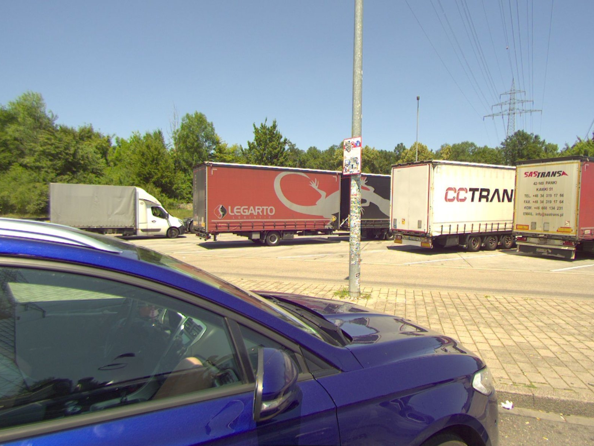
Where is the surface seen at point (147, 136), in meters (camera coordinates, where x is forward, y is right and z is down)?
(44.49, -17.93, -9.93)

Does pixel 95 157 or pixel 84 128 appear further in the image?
pixel 84 128

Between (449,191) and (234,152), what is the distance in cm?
3404

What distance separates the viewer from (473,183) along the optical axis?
1698cm

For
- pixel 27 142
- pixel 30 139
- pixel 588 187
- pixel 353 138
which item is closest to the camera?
pixel 353 138

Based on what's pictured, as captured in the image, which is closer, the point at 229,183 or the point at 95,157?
the point at 229,183

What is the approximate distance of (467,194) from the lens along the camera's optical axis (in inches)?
664

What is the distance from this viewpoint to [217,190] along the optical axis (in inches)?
695

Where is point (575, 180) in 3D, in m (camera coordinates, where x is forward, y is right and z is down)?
(13.87, 10.78, -1.57)

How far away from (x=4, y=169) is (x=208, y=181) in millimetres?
36448

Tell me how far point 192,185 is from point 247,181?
3.26 metres

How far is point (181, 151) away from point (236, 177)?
25.9 metres

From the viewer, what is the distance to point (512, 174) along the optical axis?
52.3ft

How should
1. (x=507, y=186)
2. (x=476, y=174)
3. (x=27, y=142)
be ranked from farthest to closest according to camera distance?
(x=27, y=142)
(x=507, y=186)
(x=476, y=174)

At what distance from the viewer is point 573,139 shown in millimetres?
37623

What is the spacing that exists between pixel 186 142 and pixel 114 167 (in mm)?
7866

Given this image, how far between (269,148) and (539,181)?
32305 mm

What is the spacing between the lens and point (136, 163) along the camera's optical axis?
3703cm

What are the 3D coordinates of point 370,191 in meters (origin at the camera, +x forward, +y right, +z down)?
(22.29, 4.50, -1.87)

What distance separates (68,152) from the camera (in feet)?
122

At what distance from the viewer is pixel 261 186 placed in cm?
1876

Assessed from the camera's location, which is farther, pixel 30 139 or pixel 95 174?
pixel 30 139

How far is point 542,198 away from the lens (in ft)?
49.2
